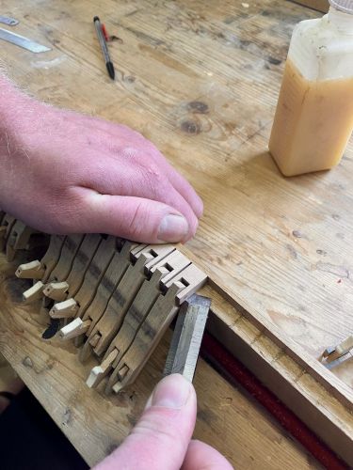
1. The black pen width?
Approximately 9 mm
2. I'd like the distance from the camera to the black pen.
Approximately 887 mm
